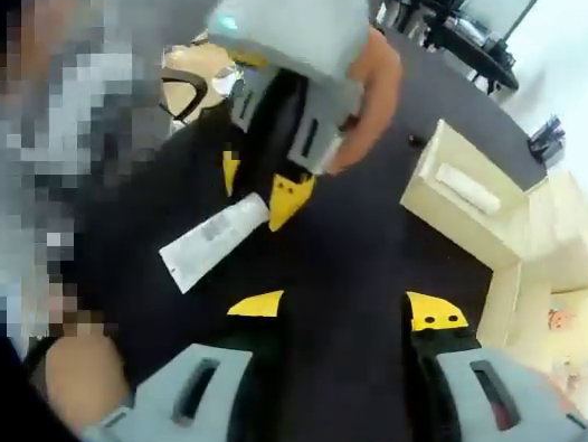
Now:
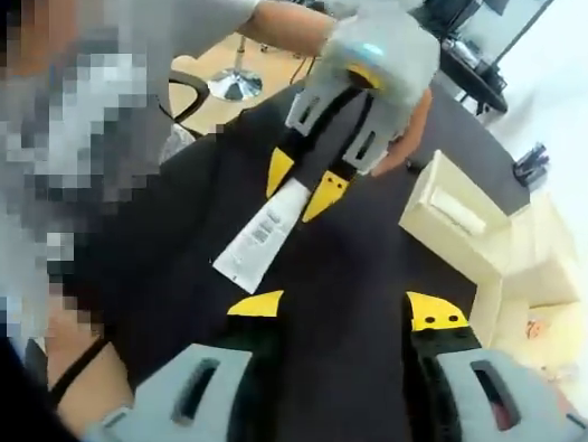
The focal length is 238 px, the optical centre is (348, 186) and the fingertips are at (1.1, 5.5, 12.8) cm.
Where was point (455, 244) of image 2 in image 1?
[466, 225]
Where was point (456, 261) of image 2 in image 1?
[468, 243]
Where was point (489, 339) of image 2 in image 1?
[505, 332]
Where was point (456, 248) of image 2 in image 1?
[468, 230]
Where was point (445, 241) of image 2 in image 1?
[455, 221]
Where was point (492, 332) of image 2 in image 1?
[510, 324]
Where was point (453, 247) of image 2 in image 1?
[464, 229]
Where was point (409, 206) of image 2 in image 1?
[412, 183]
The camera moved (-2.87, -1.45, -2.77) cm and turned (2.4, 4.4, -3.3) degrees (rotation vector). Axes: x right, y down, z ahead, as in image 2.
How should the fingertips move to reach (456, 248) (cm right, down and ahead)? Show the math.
Same point in image 1: (468, 230)
Lens distortion: too large to triangulate
Estimated depth ≈ 29.3 cm
Right of the camera ≈ 14.8 cm
Down from the camera ≈ 8.5 cm
Offset = (right, down, depth) - fingertips = (14.8, 8.5, 29.3) - (1.1, 5.5, 12.8) = (13.7, 3.0, 16.5) cm
Would the fingertips close on that exact spot? no
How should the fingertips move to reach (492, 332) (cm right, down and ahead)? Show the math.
Same point in image 1: (510, 324)
Lens distortion: too large to triangulate
Estimated depth ≈ 22.4 cm
Right of the camera ≈ 18.9 cm
Down from the camera ≈ 19.2 cm
Offset = (right, down, depth) - fingertips = (18.9, 19.2, 22.4) - (1.1, 5.5, 12.8) = (17.8, 13.7, 9.6) cm
Would the fingertips close on that exact spot? no
